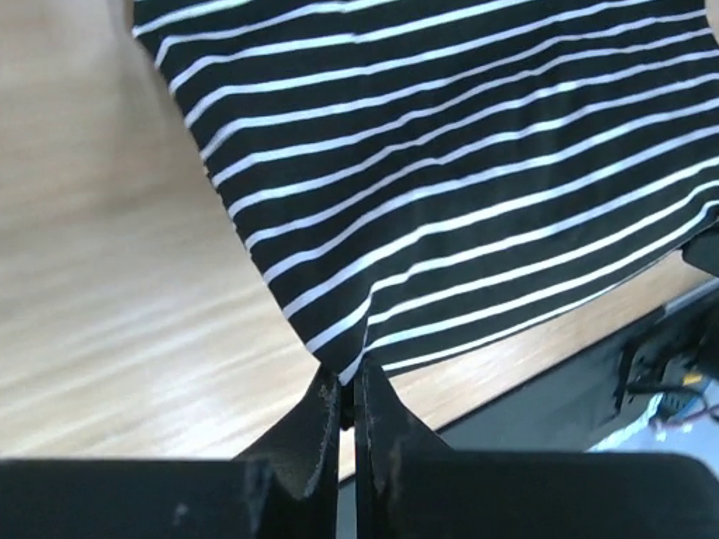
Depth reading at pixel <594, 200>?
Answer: Pixel <594, 200> sits about 16.2 cm away.
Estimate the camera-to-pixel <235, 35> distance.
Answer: Somewhere near 15.6 cm.
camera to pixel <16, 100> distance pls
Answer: 14.5 cm.
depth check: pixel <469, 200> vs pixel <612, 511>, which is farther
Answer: I'd go with pixel <469, 200>.
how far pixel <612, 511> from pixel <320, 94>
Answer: Just about 14.8 cm.
